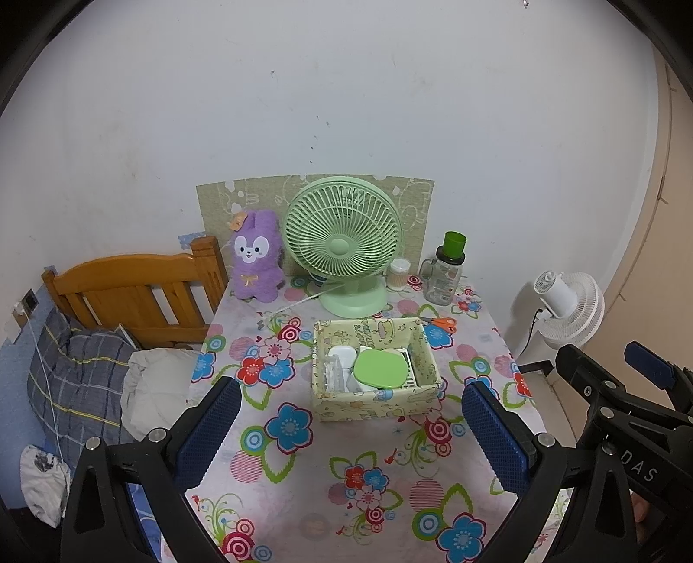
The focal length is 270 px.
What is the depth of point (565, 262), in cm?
78.2
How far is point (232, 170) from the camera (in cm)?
53.4
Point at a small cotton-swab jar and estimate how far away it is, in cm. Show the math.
Pixel: (397, 275)
Endpoints: (394, 290), (400, 258)
Size in pixels = sqrt((400 - 394)**2 + (290 - 258)**2) = 33 px
Physical size ~ 8.7 cm
Distance = focal length * physical size / size in pixels = 270 * 8.7 / 33 = 71.2 cm
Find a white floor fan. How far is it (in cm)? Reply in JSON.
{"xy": [568, 310], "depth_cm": 65.3}
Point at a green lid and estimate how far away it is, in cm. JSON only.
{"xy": [379, 368], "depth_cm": 44.1}
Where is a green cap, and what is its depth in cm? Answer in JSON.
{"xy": [454, 244], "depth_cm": 56.0}
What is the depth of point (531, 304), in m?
0.91
